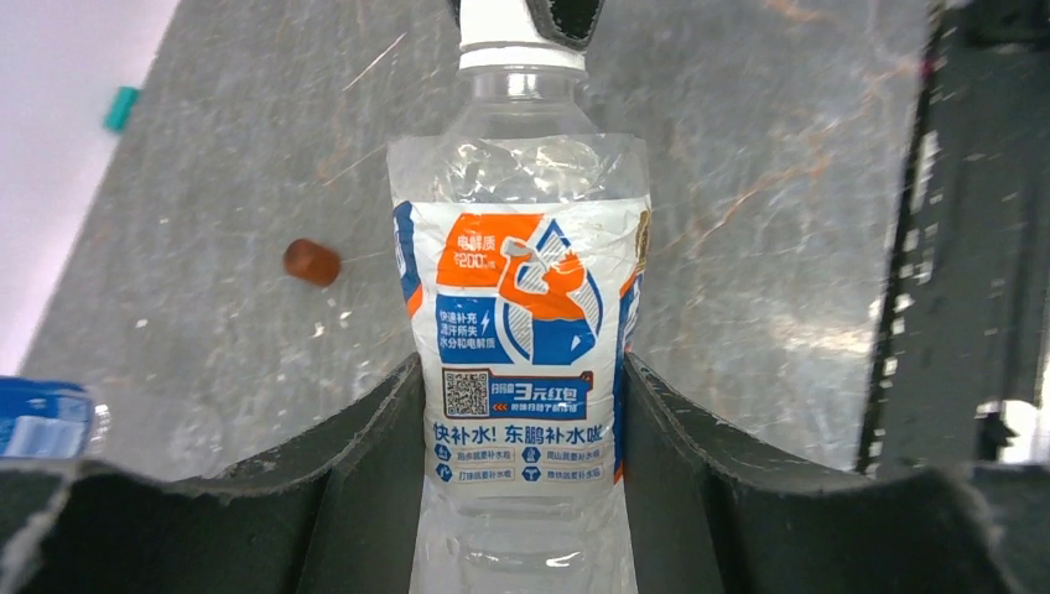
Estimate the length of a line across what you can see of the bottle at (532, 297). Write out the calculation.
Physical span ≈ 5.2 cm
Edges: (405, 297), (637, 297)
Apparent span = 637 - 405 = 232 px
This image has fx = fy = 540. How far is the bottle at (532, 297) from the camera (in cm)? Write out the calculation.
Distance = focal length × physical span / apparent span = 540 × 5.2 / 232 = 12.1 cm
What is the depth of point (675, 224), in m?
0.319
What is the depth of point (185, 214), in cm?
48.7
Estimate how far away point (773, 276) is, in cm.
29.1
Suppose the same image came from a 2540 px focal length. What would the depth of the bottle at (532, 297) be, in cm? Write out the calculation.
Distance = focal length × physical span / apparent span = 2540 × 5.2 / 232 = 56.9 cm
